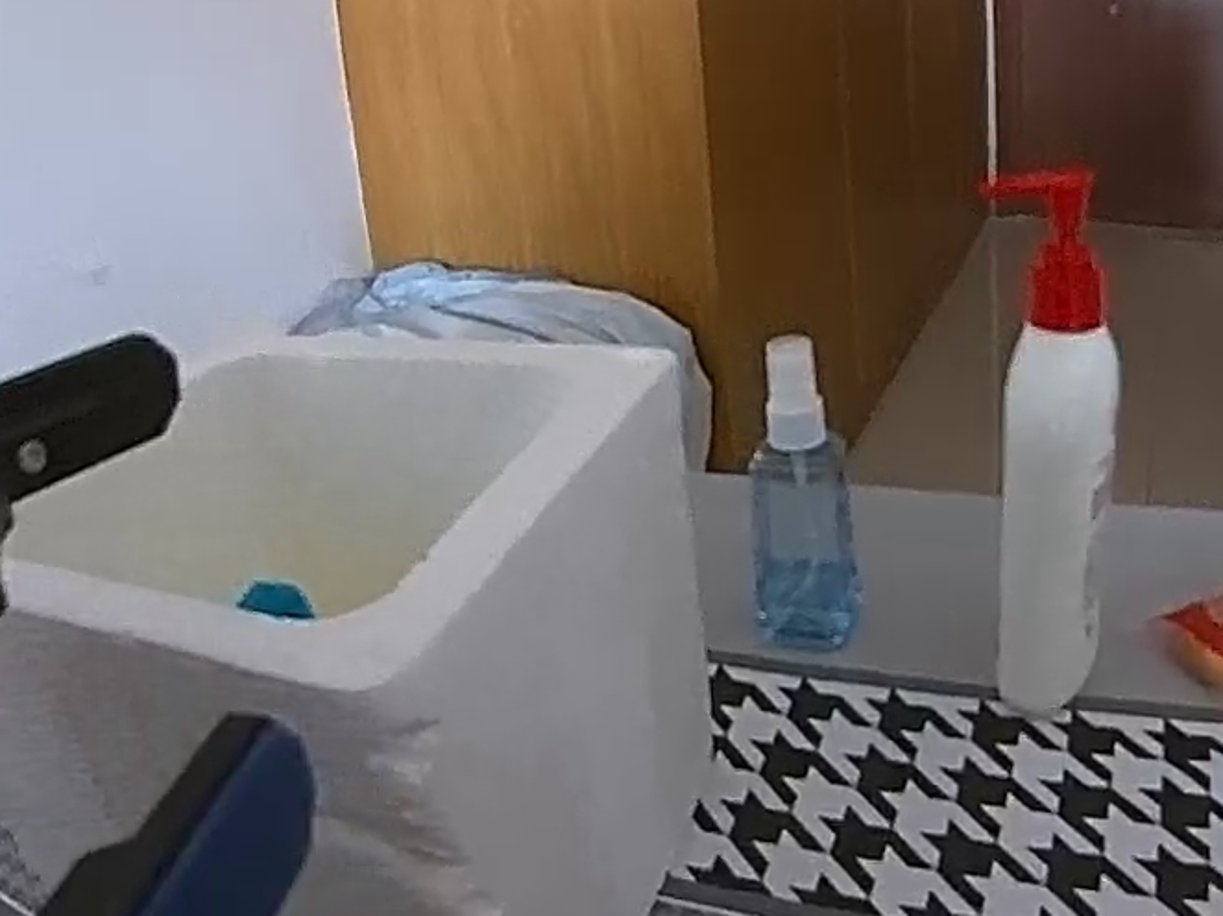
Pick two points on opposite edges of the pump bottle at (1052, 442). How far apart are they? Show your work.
Actual size ~ 4.1 cm
Edge pixels: (999, 444), (1117, 441)
Size in pixels = sqrt((1117 - 999)**2 + (444 - 441)**2) = 118 px
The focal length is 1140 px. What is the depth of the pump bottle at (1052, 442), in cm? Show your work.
Distance from the camera = focal length * actual size / size in pixels = 1140 * 4.1 / 118 = 39.6 cm
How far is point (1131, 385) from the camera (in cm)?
252.8
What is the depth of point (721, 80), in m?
1.498
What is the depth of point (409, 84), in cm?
156.6
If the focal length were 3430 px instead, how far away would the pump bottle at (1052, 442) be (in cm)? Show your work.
Distance from the camera = focal length * actual size / size in pixels = 3430 * 4.1 / 118 = 119.2 cm
